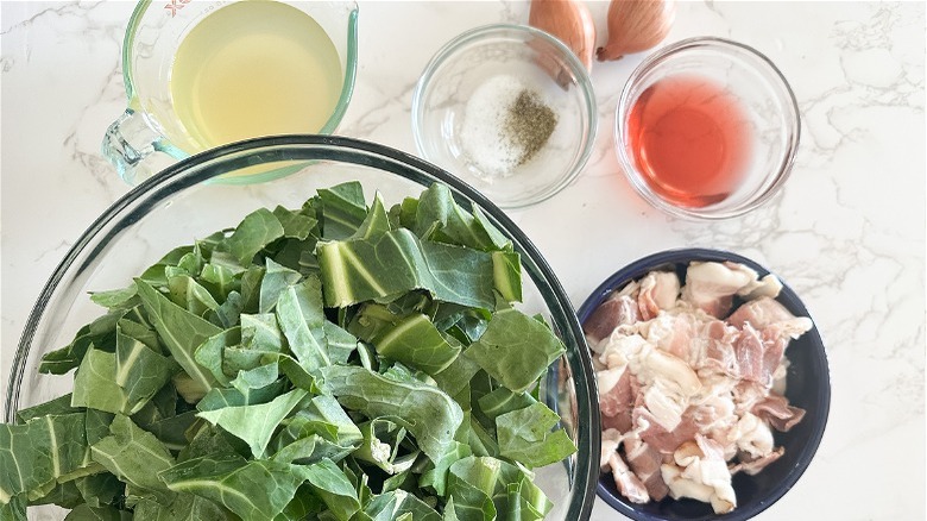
**Ignore everything else; how wide is the bowl rim near (563,54) in millimeters?**
90

**What is the distance between the camera and the red liquid near (689,140) in millimeters?**
650

**Does a 160 mm opening suffice to grasp the small glass bowl near (470,100) across its width? Answer yes or no.**
Yes.

**What's the grasp width for the red liquid near (689,140) in millimeters?**
60

